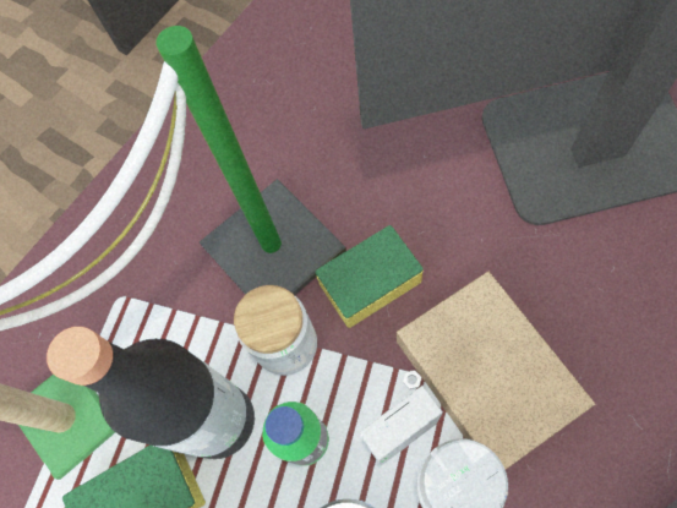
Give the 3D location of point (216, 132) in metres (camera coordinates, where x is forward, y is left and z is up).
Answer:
(0.458, 0.091, 0.090)

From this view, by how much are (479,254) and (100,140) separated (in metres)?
1.487

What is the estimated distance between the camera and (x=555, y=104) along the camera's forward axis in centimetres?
72.2

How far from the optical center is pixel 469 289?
0.612m

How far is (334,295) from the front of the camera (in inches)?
24.53

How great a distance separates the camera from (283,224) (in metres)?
0.684

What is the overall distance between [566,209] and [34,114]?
173.6 cm

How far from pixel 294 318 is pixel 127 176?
192 millimetres

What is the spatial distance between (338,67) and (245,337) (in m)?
0.398

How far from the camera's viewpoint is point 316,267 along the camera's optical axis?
66.1 centimetres

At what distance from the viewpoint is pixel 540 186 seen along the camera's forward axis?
68.3 cm

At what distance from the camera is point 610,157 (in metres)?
0.681

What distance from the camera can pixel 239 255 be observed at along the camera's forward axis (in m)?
0.675

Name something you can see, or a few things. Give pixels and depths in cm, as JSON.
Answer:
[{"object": "monitor", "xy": [566, 37], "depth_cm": 51.5}, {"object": "jar", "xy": [462, 485], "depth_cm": 45.4}, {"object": "sponge", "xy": [131, 502], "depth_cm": 56.1}]

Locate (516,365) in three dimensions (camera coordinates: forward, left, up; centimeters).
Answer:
(57.9, -17.0, -10.7)

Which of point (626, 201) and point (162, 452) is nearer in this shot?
point (162, 452)
